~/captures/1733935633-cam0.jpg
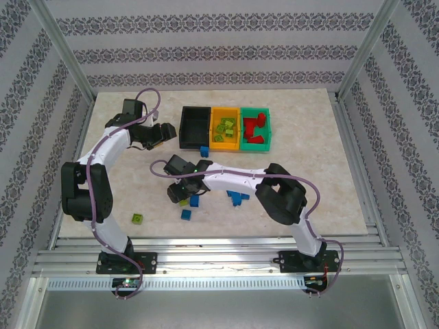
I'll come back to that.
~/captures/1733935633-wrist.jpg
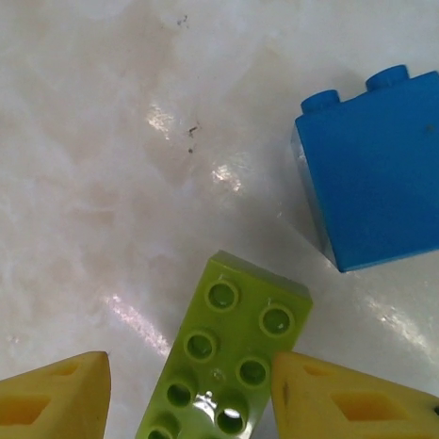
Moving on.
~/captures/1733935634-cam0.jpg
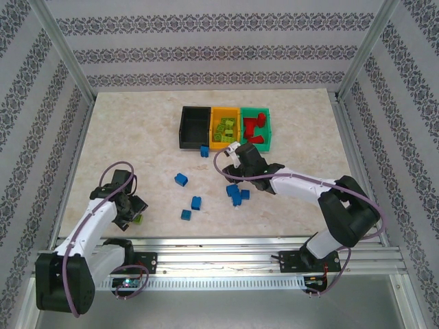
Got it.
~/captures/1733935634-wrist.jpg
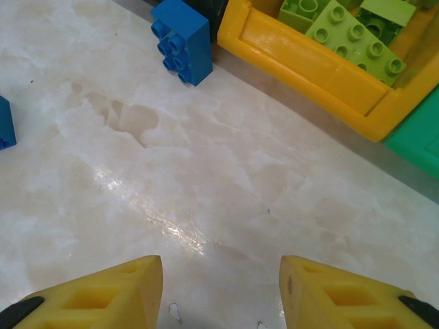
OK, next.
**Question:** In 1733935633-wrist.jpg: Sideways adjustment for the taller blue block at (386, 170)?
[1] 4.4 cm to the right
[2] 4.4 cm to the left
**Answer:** 1

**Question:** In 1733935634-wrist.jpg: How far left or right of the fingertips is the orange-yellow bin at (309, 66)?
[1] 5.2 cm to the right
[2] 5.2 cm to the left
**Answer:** 1

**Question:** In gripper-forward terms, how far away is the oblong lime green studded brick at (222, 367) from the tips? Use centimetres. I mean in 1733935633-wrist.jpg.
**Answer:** 1.0 cm

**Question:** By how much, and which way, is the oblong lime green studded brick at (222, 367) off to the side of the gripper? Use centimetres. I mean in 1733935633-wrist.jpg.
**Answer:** 0.9 cm to the right

